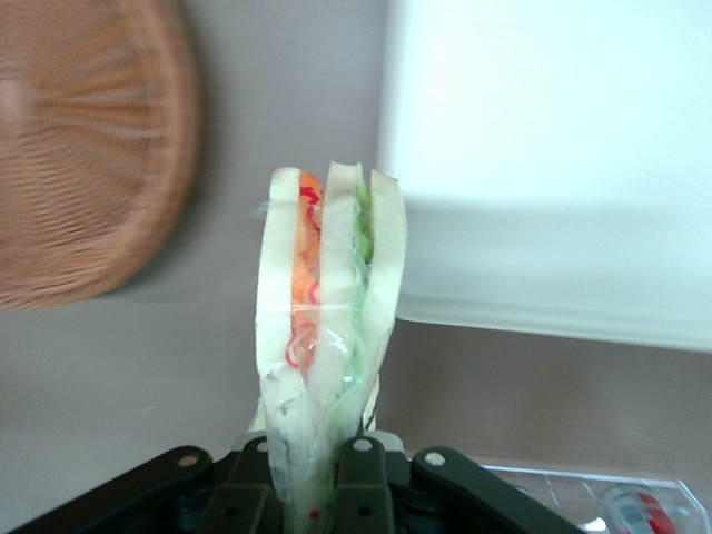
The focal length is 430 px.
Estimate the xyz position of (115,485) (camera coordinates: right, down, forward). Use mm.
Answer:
(-57, 49, 99)

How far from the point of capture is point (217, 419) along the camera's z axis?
40.5cm

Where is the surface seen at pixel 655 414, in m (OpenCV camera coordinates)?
(0.256, 0.122, 0.370)

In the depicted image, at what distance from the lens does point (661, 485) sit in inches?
15.58

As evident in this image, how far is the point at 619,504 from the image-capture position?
0.396 meters

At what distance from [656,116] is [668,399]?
0.235 m

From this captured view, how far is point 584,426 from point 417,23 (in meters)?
0.353

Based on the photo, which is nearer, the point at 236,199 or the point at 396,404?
the point at 236,199

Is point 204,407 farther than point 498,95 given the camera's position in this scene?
Yes

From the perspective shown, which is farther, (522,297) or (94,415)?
(94,415)

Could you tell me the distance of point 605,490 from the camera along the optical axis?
0.400 metres

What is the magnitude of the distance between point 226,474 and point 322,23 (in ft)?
0.920

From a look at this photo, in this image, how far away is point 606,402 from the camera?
0.369 meters

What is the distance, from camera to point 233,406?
399mm

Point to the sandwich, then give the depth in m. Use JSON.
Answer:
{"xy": [325, 323], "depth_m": 0.121}

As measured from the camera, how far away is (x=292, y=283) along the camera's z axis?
12.5 cm

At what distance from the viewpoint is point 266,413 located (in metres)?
0.113

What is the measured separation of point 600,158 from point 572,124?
32 millimetres
